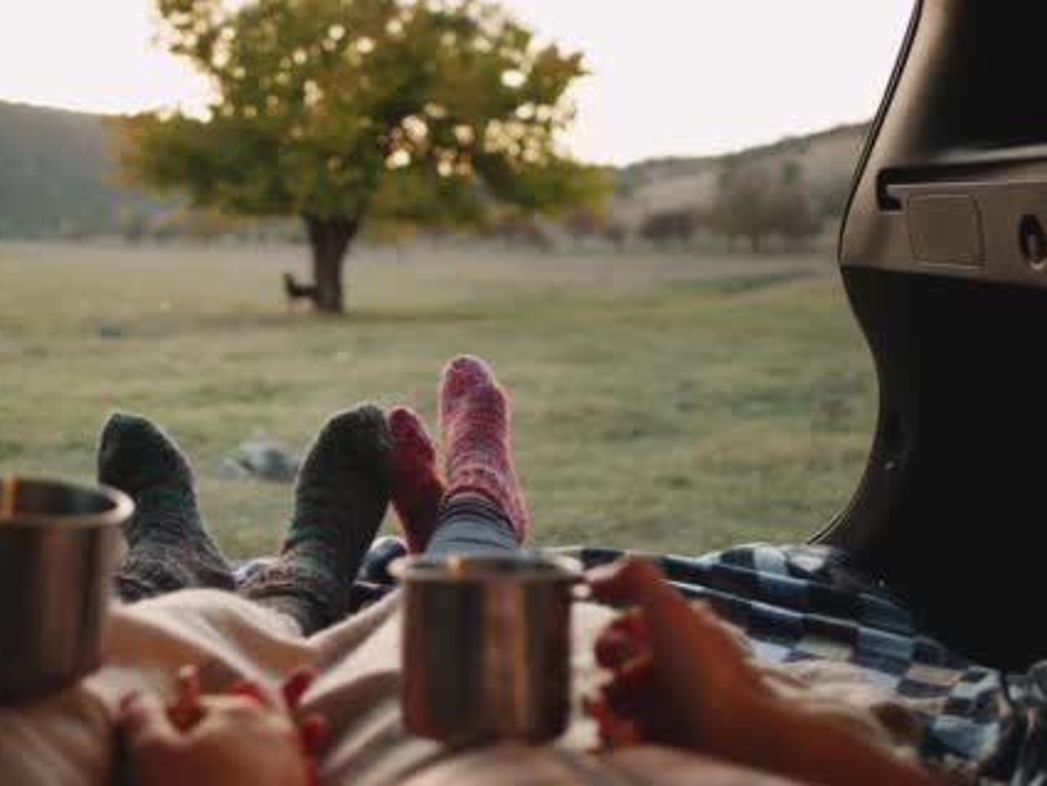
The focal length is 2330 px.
From the viewpoint of this photo, the second metal mug at (23, 580) is 87.5 centimetres away.
